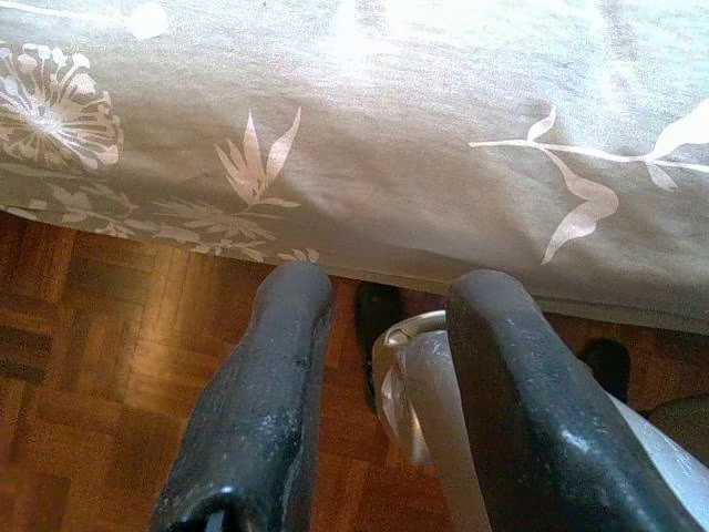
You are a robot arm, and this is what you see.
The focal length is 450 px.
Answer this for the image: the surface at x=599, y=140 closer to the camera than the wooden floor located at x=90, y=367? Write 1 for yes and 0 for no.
1
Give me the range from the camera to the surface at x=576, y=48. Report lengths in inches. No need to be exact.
9
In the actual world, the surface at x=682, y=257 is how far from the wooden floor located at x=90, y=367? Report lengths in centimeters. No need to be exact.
76
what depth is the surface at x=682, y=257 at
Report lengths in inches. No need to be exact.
10
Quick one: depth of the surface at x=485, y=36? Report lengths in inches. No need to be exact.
9
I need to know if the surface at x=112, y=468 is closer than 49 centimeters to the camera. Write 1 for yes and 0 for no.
0
